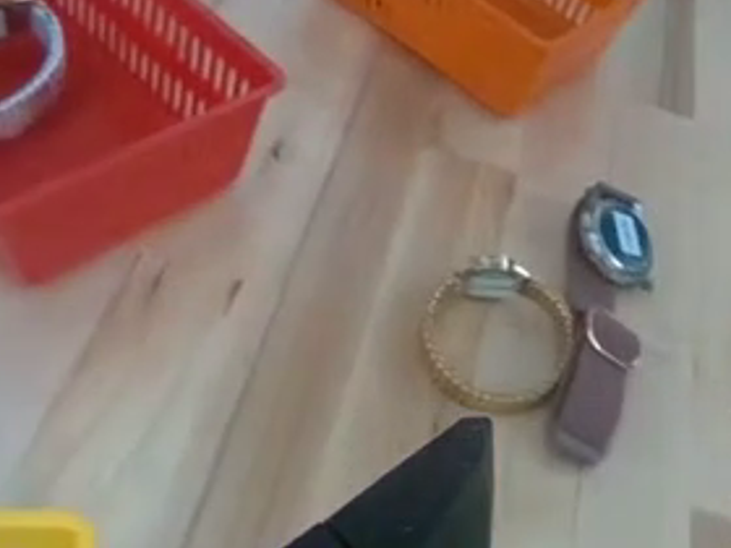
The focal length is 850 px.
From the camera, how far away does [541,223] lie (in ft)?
1.22

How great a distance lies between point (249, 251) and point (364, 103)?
103 mm

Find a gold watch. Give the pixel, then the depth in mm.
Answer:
(489, 337), 328 mm

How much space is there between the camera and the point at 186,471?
28.4cm

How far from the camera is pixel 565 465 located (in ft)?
0.97

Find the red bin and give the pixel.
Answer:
(50, 76)

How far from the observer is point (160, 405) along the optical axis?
298 millimetres

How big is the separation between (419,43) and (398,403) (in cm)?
19.1

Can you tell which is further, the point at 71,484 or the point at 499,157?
the point at 499,157

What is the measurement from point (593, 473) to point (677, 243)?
0.431 feet

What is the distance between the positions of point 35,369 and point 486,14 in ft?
0.73

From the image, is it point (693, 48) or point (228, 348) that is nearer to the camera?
point (228, 348)

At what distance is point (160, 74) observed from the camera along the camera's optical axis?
0.37 m

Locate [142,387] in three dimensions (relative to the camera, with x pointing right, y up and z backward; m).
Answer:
(-0.071, -0.038, -0.301)

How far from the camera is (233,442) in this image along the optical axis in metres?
0.29

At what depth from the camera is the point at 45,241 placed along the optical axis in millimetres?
301

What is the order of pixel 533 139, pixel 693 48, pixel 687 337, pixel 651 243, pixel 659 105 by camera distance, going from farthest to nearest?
pixel 693 48 > pixel 659 105 > pixel 533 139 > pixel 651 243 > pixel 687 337

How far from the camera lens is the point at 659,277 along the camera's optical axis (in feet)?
1.18

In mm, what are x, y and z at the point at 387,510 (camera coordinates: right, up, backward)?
(2, -21, -77)
